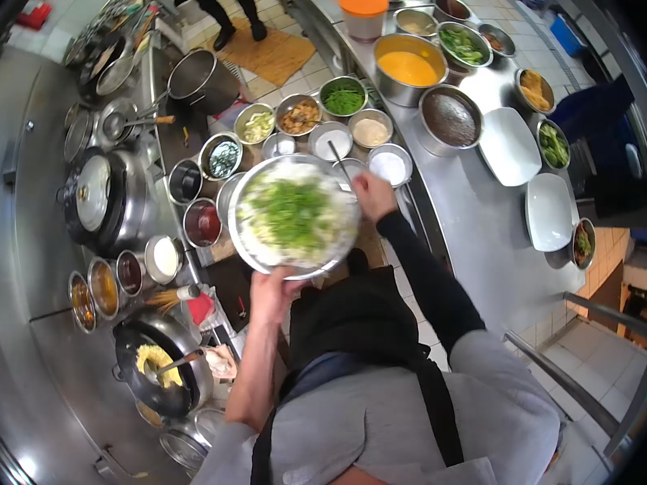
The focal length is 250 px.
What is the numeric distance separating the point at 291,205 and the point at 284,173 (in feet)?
0.218

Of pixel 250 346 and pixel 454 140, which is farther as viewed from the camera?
pixel 454 140

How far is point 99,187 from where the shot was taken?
0.673 meters

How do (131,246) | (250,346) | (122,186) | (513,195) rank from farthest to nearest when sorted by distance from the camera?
(131,246), (122,186), (513,195), (250,346)

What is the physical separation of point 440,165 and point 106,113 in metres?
1.426

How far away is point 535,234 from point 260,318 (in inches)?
28.95

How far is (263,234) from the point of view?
1.418 feet

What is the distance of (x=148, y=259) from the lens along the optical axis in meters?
0.743

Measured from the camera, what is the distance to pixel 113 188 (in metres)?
0.734

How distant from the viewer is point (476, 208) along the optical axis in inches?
23.11

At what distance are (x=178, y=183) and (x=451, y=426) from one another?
0.968 m

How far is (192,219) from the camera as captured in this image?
754 millimetres

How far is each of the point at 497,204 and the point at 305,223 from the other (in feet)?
1.828

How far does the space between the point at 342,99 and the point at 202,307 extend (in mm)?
845

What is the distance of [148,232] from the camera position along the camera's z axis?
0.882 metres

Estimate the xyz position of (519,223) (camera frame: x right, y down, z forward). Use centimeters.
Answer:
(58.6, -5.5, 56.9)

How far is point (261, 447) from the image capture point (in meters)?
0.216

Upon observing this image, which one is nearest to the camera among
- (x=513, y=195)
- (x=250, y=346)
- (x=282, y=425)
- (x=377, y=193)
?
(x=282, y=425)

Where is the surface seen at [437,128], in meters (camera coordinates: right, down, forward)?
(0.280, -0.275, 0.513)

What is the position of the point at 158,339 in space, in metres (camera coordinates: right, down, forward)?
(-0.632, 0.380, 0.754)

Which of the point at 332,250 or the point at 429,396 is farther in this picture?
the point at 332,250

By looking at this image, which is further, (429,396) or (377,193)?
(377,193)

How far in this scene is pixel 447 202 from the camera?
611 mm
